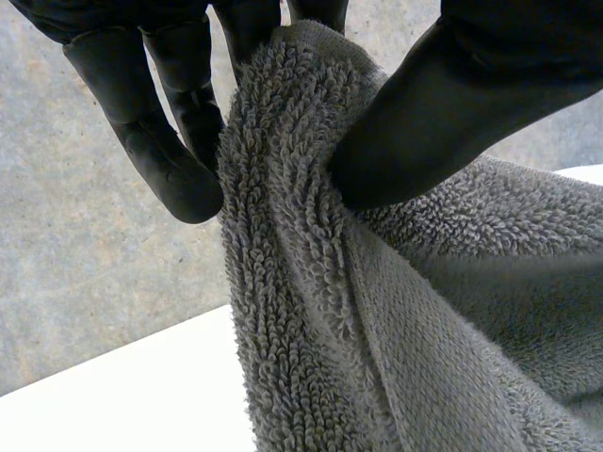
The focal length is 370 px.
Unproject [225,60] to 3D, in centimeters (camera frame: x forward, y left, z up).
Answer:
(62.3, 13.0, 28.5)

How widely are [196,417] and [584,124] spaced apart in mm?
1035

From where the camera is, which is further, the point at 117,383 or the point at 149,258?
the point at 149,258

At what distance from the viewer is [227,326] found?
53.0 cm

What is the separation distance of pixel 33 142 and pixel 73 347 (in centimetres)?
31.8

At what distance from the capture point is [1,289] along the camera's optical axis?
54.3 centimetres

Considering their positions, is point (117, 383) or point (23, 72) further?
point (23, 72)

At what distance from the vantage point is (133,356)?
534mm

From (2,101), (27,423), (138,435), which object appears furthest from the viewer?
(2,101)

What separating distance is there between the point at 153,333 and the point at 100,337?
79 mm

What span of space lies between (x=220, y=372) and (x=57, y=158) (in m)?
0.415

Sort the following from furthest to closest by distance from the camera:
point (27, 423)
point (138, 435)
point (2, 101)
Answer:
point (2, 101) → point (27, 423) → point (138, 435)

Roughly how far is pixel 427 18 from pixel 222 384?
748 millimetres

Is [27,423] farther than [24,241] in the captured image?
No

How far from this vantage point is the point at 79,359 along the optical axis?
58.0 cm

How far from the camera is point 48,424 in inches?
15.85

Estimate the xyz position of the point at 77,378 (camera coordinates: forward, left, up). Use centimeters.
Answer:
(51.8, 31.7, -21.1)

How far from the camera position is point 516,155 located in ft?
2.691

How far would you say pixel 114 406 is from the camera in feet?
1.290

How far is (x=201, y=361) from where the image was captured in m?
0.439

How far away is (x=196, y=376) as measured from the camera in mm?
403

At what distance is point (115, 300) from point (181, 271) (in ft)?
0.364

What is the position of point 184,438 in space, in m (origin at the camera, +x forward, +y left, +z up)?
(0.299, 0.096, -0.171)
